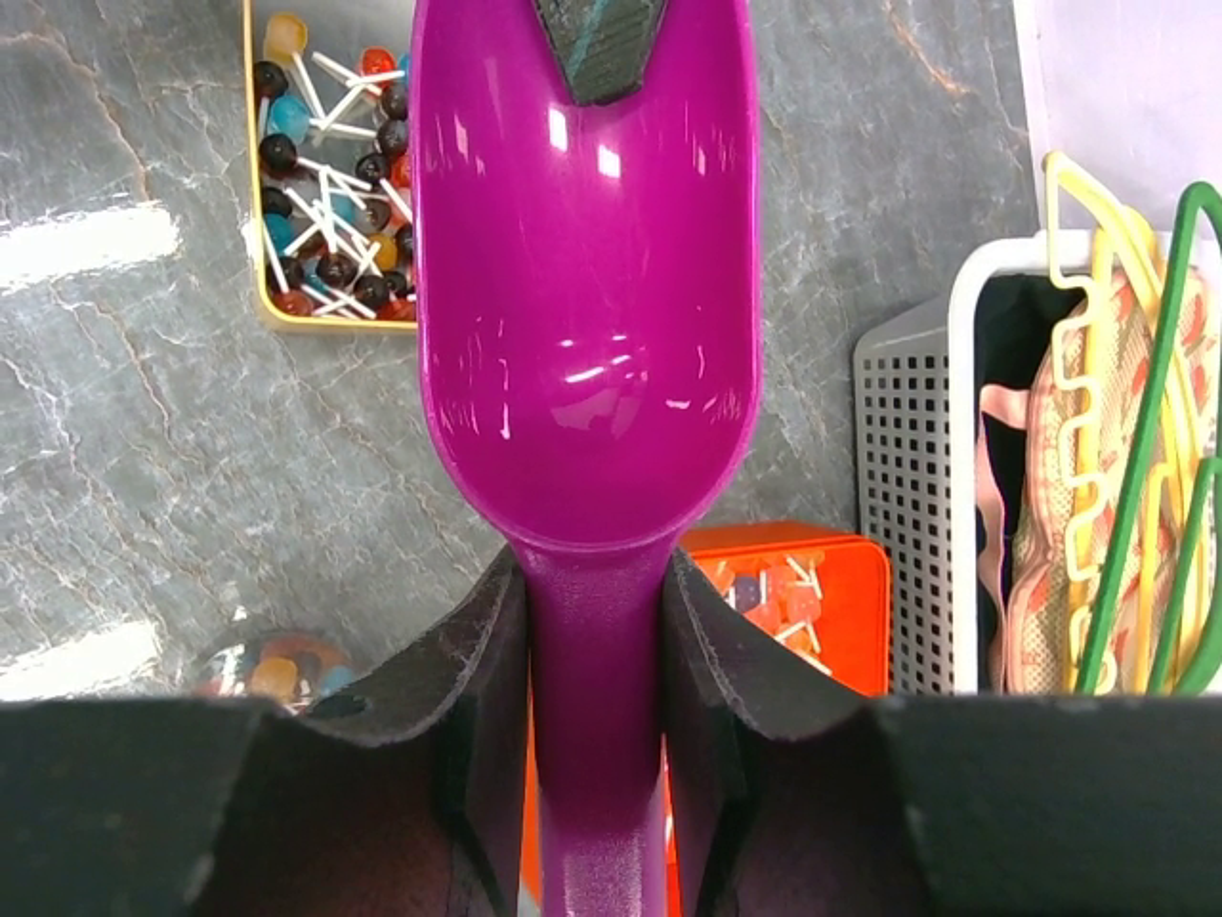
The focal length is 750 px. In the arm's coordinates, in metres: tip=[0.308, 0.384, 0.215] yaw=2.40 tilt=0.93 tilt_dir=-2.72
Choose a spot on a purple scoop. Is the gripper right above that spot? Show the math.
Purple scoop: pixel (587, 253)
Where the gripper would land: (389, 492)
Gap right in the image ~ -0.007 m, after correcting for the viewing angle (in raw pixels, the point is right of the landing spot)
Gap up in the image ~ 0.059 m
Image right, in the arm's axes = (cos(yaw), sin(yaw)) = (cos(2.40), sin(2.40)) = (-0.737, 0.675)
Image up, in the arm's axes = (-sin(yaw), cos(yaw)) = (-0.675, -0.737)
Move = gap right * image right + gap up * image up = -0.007 * (-0.737, 0.675) + 0.059 * (-0.675, -0.737) = (-0.035, -0.048) m
Target = tip + move = (0.308, 0.384) + (-0.035, -0.048) = (0.273, 0.336) m
Length of the move = sqrt((-0.035)**2 + (-0.048)**2) = 0.059 m
Lined up (within 0.02 m)? 0.059 >= 0.02, so no
